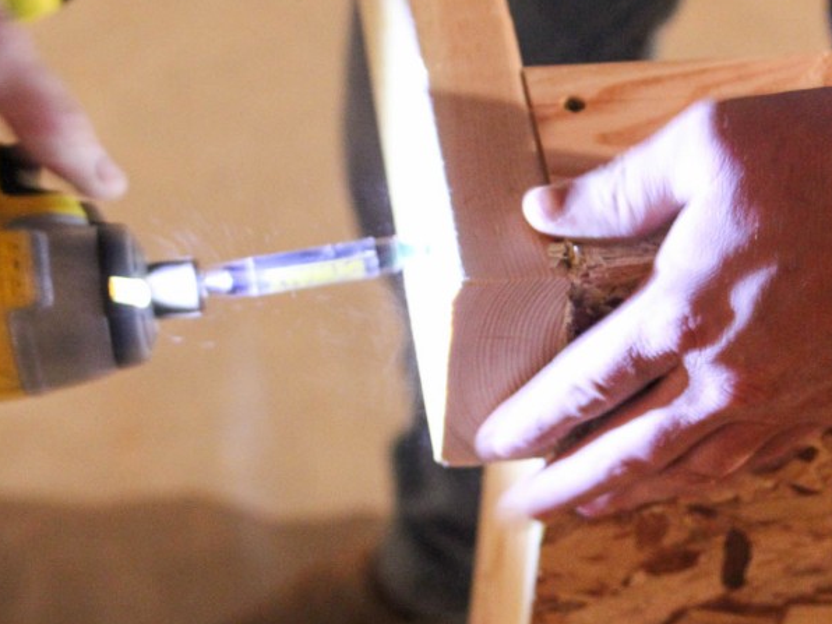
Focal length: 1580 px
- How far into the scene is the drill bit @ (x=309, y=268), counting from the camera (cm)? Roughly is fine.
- 55 cm
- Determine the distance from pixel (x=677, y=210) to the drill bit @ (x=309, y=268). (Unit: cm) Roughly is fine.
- 15 cm
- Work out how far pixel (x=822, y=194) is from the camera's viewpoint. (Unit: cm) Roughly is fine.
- 43 cm
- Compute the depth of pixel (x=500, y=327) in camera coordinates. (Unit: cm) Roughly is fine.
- 44 cm
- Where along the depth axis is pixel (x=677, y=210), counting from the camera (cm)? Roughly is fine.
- 43 cm
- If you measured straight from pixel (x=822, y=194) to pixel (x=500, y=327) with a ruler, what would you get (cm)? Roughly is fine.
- 9 cm
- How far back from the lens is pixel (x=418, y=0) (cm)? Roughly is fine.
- 47 cm
